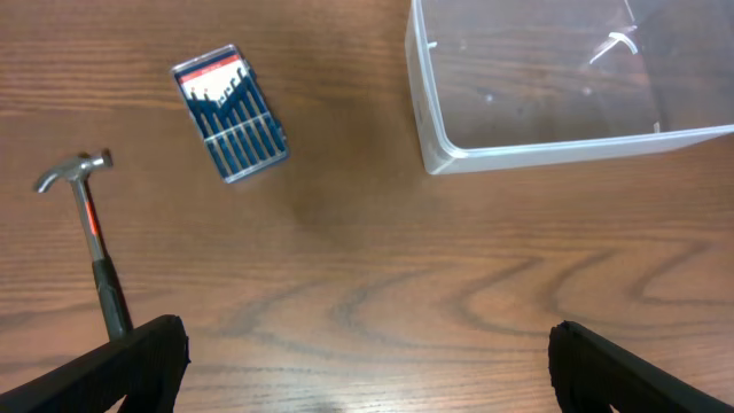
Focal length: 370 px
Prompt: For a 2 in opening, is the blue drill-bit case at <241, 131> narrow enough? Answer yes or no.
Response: No

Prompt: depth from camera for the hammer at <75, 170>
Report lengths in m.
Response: I'd say 0.347 m.

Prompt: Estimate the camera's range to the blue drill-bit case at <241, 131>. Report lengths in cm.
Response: Roughly 36.6 cm from the viewpoint.

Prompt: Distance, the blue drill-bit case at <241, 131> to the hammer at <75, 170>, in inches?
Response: I'd say 6.2 in.

